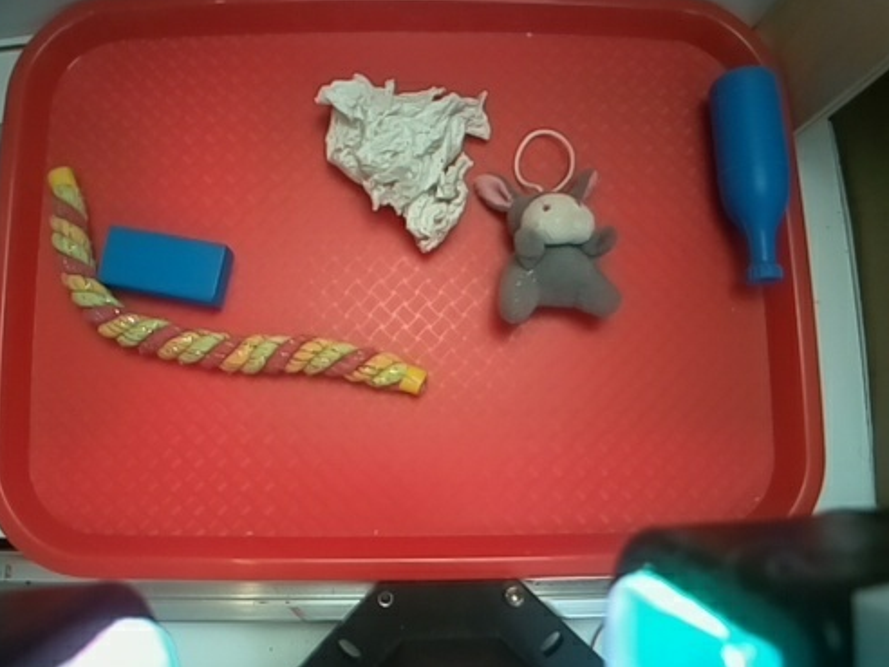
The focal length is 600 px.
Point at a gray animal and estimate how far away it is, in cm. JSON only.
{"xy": [552, 252], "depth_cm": 26.7}
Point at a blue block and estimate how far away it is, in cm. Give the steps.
Location: (165, 266)
Endpoints: (101, 254), (228, 278)
Span in pixels = √((228 − 101)² + (278 − 254)²) = 129 px
True span ≈ 6.4 cm
Distance from the camera = focal length × true span ÷ span in pixels = 600 × 6.4 ÷ 129 = 29.8 cm
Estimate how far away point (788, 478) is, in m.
0.282
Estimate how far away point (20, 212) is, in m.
0.280
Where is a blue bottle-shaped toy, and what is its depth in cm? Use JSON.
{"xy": [750, 167], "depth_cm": 27.4}
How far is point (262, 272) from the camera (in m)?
0.290
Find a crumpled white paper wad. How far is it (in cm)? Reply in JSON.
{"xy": [400, 149], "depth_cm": 27.2}
